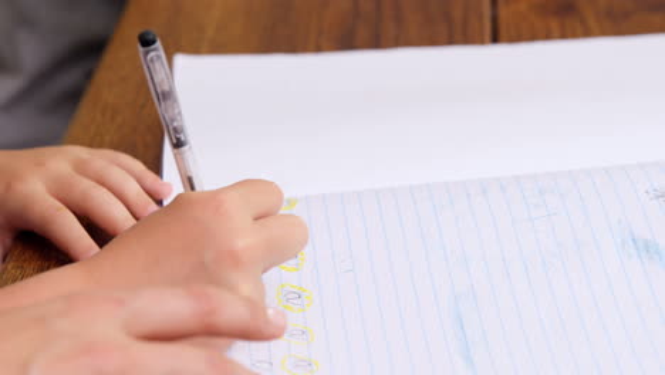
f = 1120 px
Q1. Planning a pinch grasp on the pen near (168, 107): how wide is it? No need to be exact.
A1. 0.01 m.

